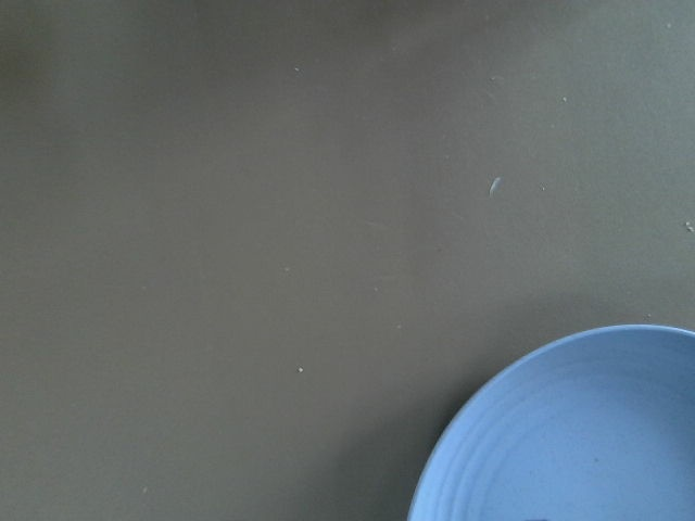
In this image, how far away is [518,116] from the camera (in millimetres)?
260

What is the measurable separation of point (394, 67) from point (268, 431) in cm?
19.2

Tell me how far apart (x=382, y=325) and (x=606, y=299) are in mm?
118

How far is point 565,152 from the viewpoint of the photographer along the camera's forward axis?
26.1cm

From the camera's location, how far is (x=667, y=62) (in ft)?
0.872

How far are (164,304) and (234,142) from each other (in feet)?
0.283

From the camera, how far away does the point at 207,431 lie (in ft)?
0.811

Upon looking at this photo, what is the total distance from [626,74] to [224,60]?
0.680 ft

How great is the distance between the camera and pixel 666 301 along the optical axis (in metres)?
0.266

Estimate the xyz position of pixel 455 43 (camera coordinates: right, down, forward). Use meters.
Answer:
(0.055, -0.112, 0.258)

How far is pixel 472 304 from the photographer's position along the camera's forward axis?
0.258m

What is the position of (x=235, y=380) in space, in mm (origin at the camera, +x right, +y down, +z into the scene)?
(-56, 58, 248)

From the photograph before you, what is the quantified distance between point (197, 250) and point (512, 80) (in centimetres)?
18.1

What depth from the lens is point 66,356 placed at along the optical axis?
0.795 ft

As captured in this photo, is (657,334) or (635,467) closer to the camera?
(657,334)

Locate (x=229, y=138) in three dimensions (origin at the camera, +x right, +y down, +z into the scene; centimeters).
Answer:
(-5.8, -6.2, 24.9)

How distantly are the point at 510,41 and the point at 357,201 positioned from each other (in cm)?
11.5

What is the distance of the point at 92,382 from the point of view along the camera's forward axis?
0.243 metres

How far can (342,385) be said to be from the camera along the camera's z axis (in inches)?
9.94

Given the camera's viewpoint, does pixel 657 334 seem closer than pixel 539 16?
Yes
